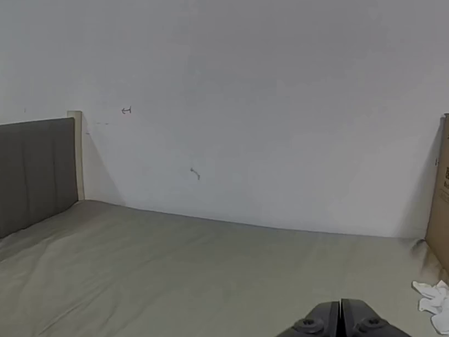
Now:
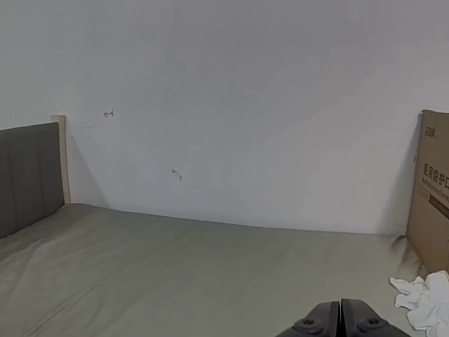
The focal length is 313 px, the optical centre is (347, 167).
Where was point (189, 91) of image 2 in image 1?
[210, 89]
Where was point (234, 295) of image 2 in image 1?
[256, 296]
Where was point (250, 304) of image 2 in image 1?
[272, 306]
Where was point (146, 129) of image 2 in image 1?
[165, 126]
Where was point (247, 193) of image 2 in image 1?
[266, 194]
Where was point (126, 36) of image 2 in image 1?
[146, 32]
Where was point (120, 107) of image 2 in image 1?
[139, 104]
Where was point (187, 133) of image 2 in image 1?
[206, 131]
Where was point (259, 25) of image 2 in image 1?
[282, 24]
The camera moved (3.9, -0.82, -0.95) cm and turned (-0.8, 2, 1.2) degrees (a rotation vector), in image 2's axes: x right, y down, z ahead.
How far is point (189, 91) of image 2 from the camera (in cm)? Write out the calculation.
Match in image 1: (210, 89)
Lens distortion: too large to triangulate
Estimated depth ≈ 105.0 cm
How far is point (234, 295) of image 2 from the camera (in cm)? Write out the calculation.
Match in image 1: (256, 296)
Lens distortion: too large to triangulate
Estimated depth ≈ 69.1 cm
